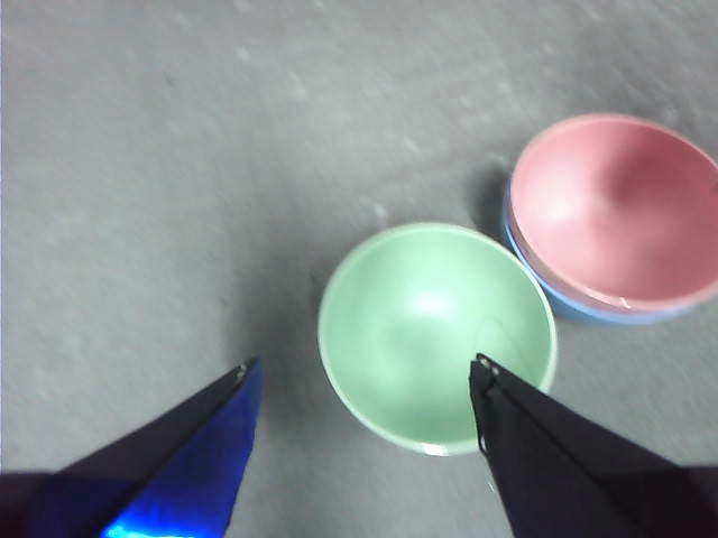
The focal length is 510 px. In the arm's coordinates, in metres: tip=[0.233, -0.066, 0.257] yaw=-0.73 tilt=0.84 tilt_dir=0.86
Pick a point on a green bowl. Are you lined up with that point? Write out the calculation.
Green bowl: pixel (427, 296)
Spot straight below the gripper: (377, 475)
Gap right in the picture ≈ 0.043 m
Gap up in the picture ≈ 0.128 m
Picture right, in the arm's axes = (cos(yaw), sin(yaw)) = (cos(-0.73), sin(-0.73)) = (0.745, -0.667)
Picture up, in the arm's axes = (-sin(yaw), cos(yaw)) = (0.667, 0.745)
Move = gap right * picture right + gap up * picture up = 0.043 * (0.745, -0.667) + 0.128 * (0.667, 0.745) = (0.117, 0.067) m
Goal = tip + move = (0.233, -0.066) + (0.117, 0.067) = (0.350, 0.001) m
Length of the move = sqrt(0.117^2 + 0.067^2) = 0.135 m
Lined up (within 0.02 m)? 0.135 >= 0.02, so no
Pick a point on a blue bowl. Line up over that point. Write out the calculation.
Blue bowl: pixel (567, 307)
Spot straight below the gripper: (377, 475)
Gap right in the picture ≈ 0.132 m
Gap up in the picture ≈ 0.099 m
Picture right, in the arm's axes = (cos(yaw), sin(yaw)) = (cos(-0.73), sin(-0.73)) = (0.745, -0.667)
Picture up, in the arm's axes = (-sin(yaw), cos(yaw)) = (0.667, 0.745)
Move = gap right * picture right + gap up * picture up = 0.132 * (0.745, -0.667) + 0.099 * (0.667, 0.745) = (0.164, -0.014) m
Goal = tip + move = (0.233, -0.066) + (0.164, -0.014) = (0.397, -0.080) m
Length of the move = sqrt(0.164^2 + (-0.014)^2) = 0.165 m
Already lined up (within 0.02 m)? 0.165 >= 0.02, so no
